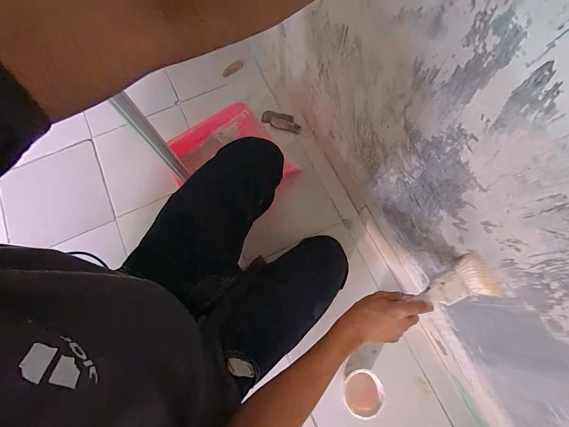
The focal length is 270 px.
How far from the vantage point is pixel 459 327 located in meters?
0.549

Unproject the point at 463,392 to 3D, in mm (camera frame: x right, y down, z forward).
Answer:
(432, 431, 652)

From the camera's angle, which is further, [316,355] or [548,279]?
[316,355]

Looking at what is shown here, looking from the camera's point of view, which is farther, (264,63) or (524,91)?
(264,63)

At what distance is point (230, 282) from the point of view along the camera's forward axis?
0.496 metres

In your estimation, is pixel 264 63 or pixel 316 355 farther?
pixel 264 63

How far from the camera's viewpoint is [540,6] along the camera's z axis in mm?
216

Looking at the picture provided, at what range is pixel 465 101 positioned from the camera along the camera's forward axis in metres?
0.316

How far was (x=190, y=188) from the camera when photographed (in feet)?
1.859

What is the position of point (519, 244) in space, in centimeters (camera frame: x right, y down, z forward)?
(29.3, 3.9, 33.2)

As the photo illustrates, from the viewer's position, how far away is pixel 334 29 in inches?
19.71

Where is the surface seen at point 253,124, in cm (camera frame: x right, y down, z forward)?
(-10.1, -29.3, 89.4)

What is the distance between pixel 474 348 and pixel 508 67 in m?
0.517

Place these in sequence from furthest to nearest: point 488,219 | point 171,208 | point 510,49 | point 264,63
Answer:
1. point 264,63
2. point 171,208
3. point 488,219
4. point 510,49

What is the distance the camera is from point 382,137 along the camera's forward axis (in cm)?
50.8

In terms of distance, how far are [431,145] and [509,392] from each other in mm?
470

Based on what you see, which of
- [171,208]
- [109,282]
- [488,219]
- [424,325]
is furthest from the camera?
[424,325]

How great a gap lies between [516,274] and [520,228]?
0.243ft

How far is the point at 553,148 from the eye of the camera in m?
0.251

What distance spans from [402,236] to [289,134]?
0.492 m

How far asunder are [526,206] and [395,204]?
0.925ft

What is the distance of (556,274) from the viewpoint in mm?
303

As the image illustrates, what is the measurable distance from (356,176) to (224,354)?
49.4 centimetres
